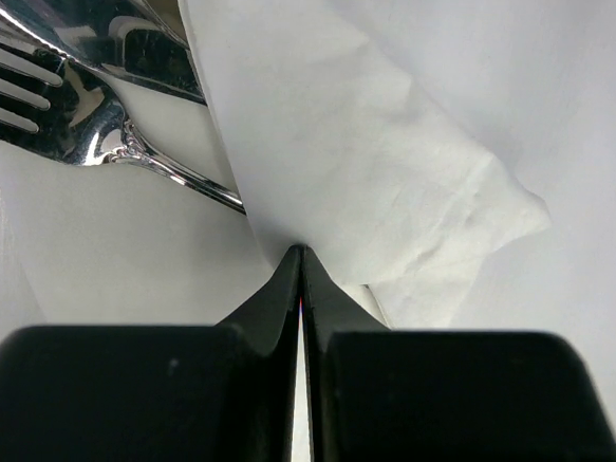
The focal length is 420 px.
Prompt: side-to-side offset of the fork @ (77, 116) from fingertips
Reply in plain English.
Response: The left-right offset of the fork @ (77, 116) with respect to the end effector is 6.0 centimetres left.

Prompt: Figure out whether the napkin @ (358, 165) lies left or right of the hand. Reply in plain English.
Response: In this image, the napkin @ (358, 165) sits on the gripper's right.

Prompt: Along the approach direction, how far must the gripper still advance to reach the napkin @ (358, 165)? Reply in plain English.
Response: The along-axis distance from the fingertips to the napkin @ (358, 165) works out to 2.4 centimetres.

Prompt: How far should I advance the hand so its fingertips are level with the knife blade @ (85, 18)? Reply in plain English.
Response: Measured along the approach axis, the fingertips are short of the knife blade @ (85, 18) by 2.6 centimetres.

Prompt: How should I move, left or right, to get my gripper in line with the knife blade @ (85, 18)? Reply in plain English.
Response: Horizontally, the knife blade @ (85, 18) is offset from the gripper to the left.

